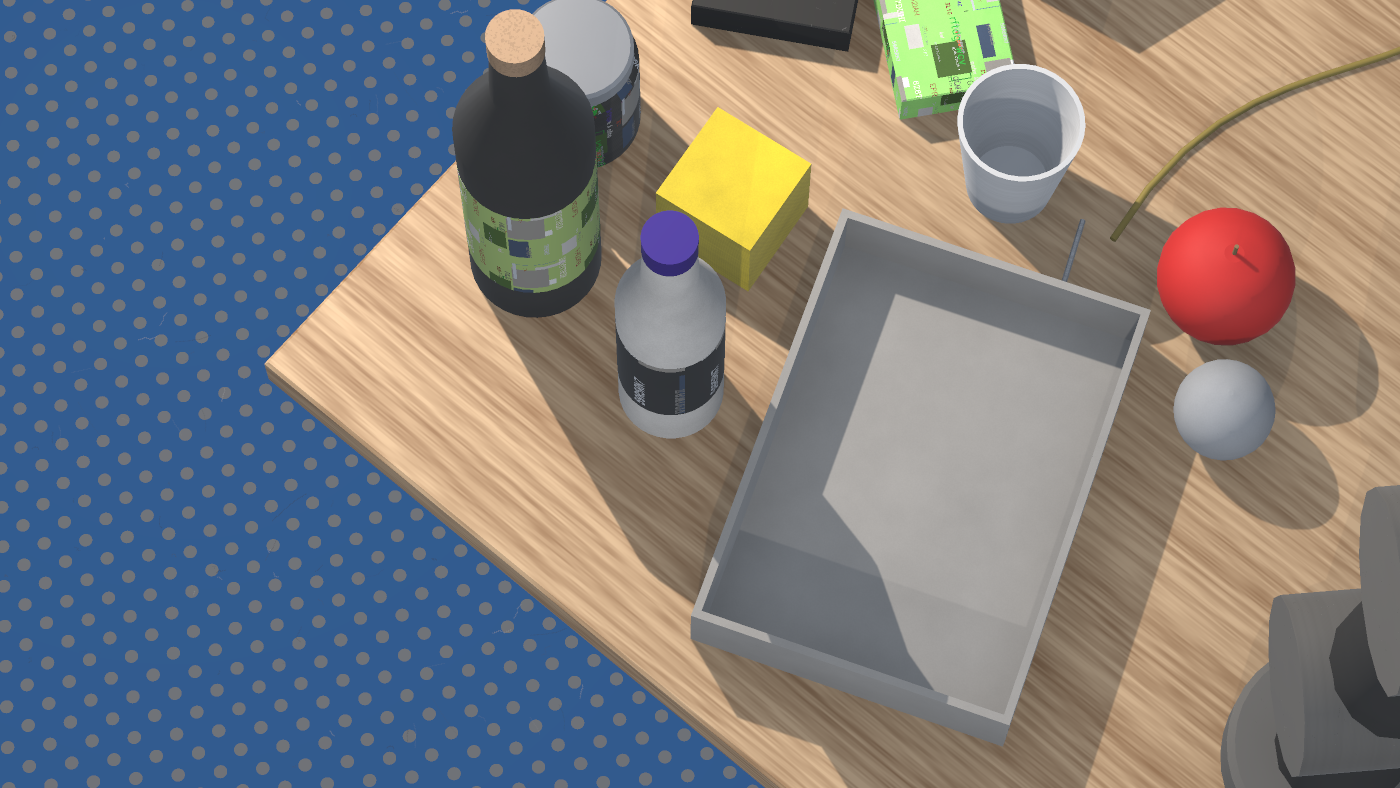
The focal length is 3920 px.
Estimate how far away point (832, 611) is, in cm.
218.9
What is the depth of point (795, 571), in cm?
219.7
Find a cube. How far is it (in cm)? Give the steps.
Location: (737, 195)
Opposite edges: (680, 159), (787, 234)
Apparent size = sqrt((787 - 680)^2 + (234 - 159)^2) = 131 px
Physical size: about 7.8 cm
Depth = focal length * physical size / apparent size = 3920 * 7.8 / 131 = 233.4 cm
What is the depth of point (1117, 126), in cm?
229.2
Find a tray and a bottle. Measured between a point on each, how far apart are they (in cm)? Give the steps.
Tray: pixel (919, 476), depth: about 221.6 cm
Bottle: pixel (670, 332), depth: about 208.2 cm
Offset in the image plane: about 16.1 cm
Depth offset = 221.6 - 208.2 = 13.4 cm
Total distance = sqrt(offset in the image plane^2 + depth offset^2) = sqrt(16.1^2 + 13.4^2) = 20.9 cm
